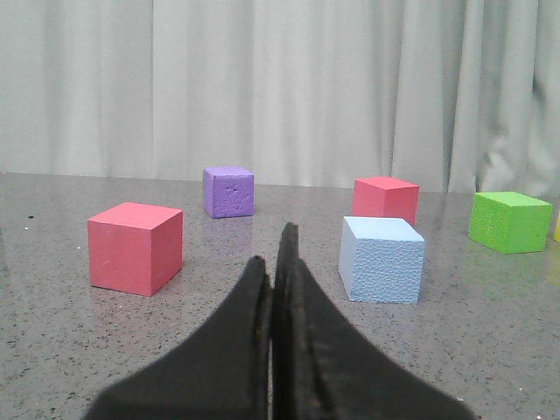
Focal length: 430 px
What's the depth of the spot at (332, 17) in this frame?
73.6 cm

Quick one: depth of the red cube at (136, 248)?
36.1 cm

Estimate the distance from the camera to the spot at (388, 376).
6.6 cm

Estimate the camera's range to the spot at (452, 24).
74.8 cm

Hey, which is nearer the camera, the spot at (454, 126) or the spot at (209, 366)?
the spot at (209, 366)

